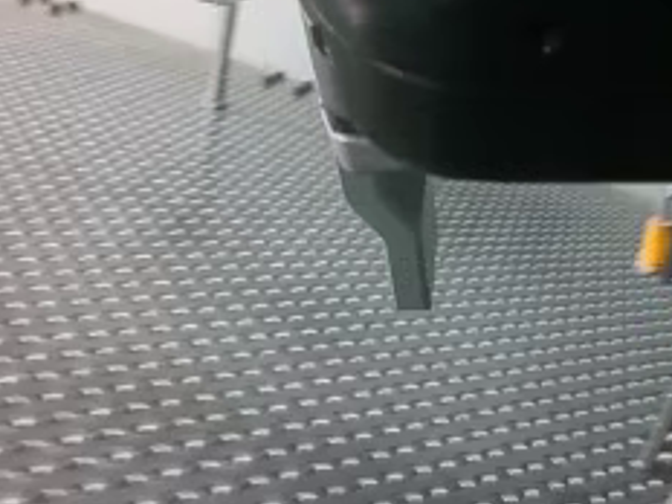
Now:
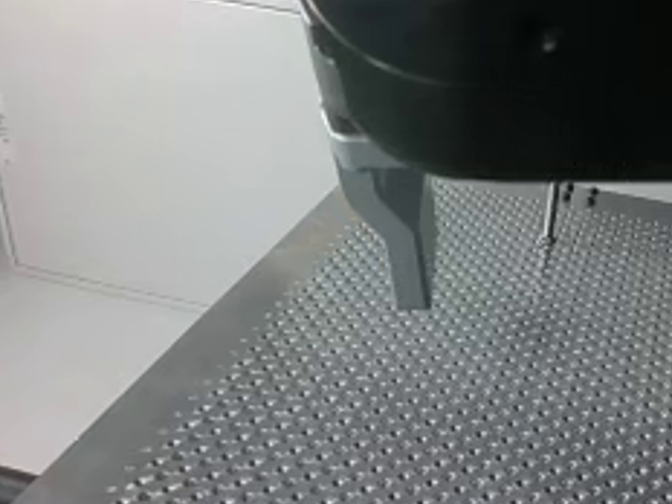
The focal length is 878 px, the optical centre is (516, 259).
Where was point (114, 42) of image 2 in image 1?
out of view
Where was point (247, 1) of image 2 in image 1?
out of view
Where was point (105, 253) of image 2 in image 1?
out of view
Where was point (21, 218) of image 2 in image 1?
out of view
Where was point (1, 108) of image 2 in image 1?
out of view
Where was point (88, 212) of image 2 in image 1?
out of view
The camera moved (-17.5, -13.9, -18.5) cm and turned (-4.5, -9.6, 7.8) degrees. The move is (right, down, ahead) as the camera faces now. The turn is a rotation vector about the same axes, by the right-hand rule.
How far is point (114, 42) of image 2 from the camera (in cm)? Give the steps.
In image 1: out of view, so can't triangulate
Estimated depth ≈ 165.9 cm
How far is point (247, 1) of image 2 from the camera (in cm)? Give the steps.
In image 1: out of view, so can't triangulate
Estimated depth ≈ 157.4 cm
